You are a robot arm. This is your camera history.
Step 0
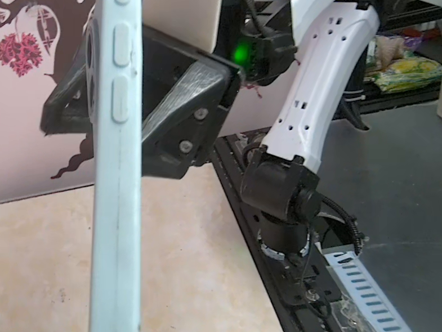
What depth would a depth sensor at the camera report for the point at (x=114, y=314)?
7.5 cm
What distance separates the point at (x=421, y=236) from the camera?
63.6 cm
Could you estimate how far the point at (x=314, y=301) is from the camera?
53.6 cm
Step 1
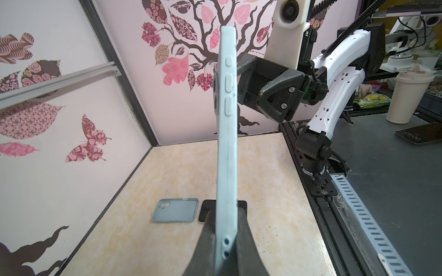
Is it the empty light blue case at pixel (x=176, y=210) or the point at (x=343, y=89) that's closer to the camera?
The point at (x=343, y=89)
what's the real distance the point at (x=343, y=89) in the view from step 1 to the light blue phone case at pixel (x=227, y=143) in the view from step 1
48.7 cm
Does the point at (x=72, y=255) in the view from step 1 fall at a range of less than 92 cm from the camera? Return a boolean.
True
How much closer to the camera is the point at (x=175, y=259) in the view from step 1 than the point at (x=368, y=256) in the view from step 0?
20.5 cm
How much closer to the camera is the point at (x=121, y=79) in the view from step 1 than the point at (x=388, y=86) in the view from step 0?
21.6 cm
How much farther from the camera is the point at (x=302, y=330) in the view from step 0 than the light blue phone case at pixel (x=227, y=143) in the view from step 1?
43.5 cm
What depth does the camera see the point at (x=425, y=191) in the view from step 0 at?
71.5 cm
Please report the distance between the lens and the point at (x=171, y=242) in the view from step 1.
43.8 cm
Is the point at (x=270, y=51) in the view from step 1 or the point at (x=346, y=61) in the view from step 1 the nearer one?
The point at (x=270, y=51) in the view from step 1
